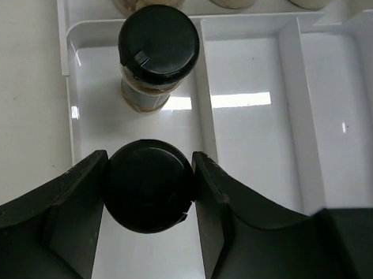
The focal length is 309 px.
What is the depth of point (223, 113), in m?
0.26
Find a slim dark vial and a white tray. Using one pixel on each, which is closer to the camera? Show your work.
Slim dark vial: pixel (150, 186), depth ≈ 13.0 cm
White tray: pixel (252, 128), depth ≈ 26.3 cm
Compare the depths: 13.0 < 26.3
Closer: slim dark vial
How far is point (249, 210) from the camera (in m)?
0.08
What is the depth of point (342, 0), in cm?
29.0
